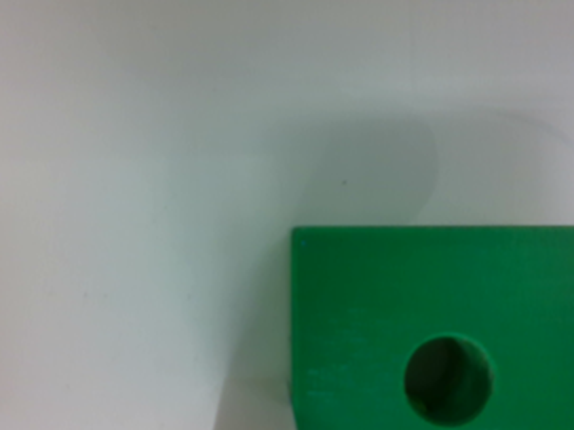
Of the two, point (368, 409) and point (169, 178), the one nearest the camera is point (368, 409).
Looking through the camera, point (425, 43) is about fifteen centimetres away.
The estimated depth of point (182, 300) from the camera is fourteen centimetres.
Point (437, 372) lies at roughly fourteen centimetres from the camera.
